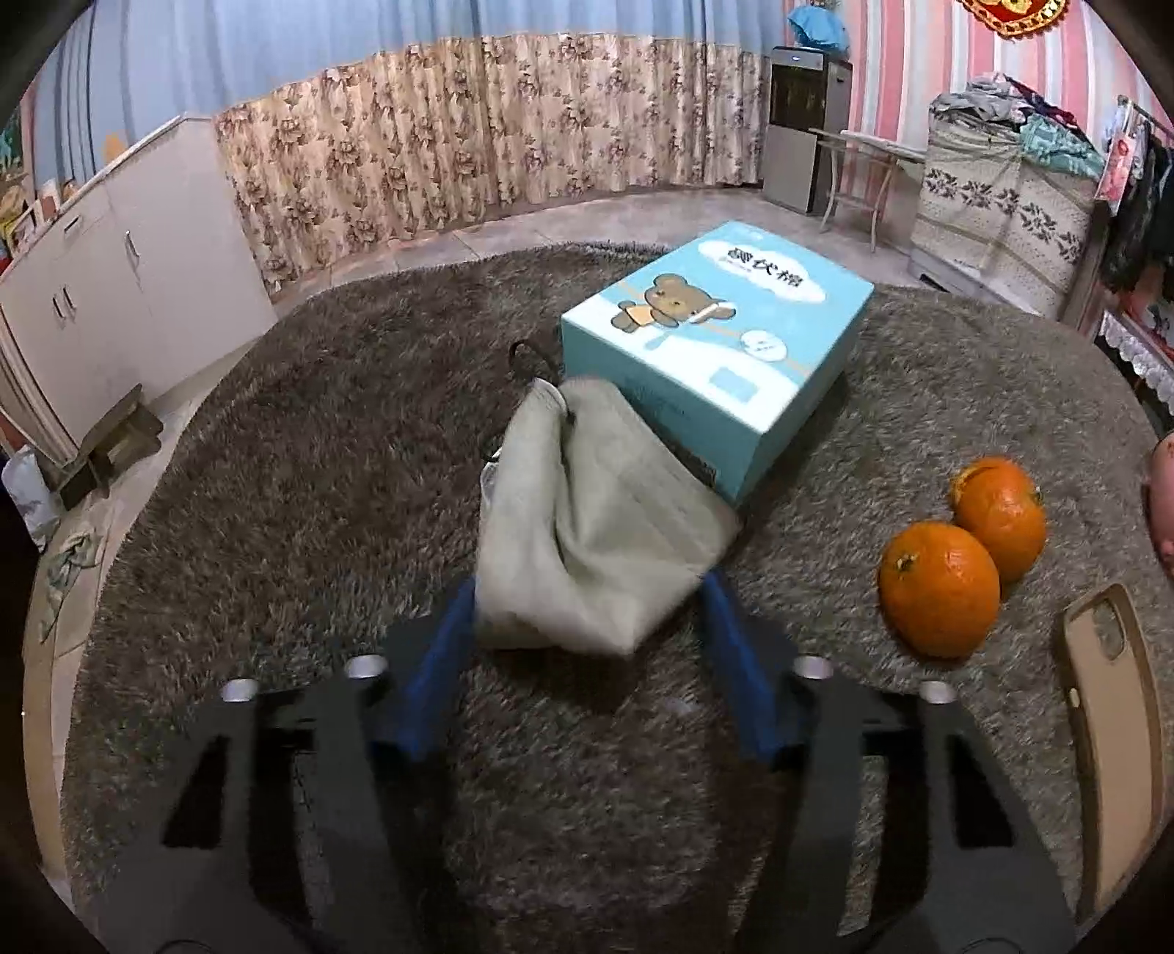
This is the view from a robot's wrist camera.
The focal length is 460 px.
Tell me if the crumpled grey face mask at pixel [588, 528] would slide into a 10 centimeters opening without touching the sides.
yes
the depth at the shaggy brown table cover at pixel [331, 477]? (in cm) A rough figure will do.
around 15 centimeters
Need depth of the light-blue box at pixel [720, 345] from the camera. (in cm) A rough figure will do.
around 12 centimeters
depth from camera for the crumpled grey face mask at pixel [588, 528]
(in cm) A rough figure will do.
around 11 centimeters
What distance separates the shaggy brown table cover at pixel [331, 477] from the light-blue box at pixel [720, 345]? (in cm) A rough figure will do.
around 14 centimeters
